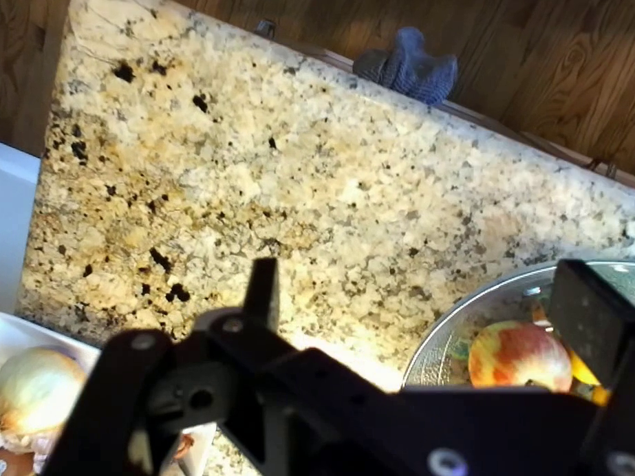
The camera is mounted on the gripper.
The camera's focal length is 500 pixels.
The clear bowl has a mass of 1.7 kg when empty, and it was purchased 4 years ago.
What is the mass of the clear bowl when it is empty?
The clear bowl has a mass of 1.7 kg when empty.
how far is it the spot at pixel (50, 380) to the granite counter at (327, 188)
Reply in plain English.
The distance from the spot at pixel (50, 380) to the granite counter at (327, 188) is 34.7 centimetres.
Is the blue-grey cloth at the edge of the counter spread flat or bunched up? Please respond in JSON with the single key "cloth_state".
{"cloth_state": "bunched up"}
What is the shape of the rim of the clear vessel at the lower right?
Round and curved
From where the camera sits, does the spot at pixel (400, 9) lie nearer than the spot at pixel (146, 209)? (Y/N)
N.
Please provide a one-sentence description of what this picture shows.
The picture shows a speckled stone countertop viewed from above, with a clear bowl of fruit at the lower right, an onion in a white container at the lower left, and a dark gripper in the foreground.
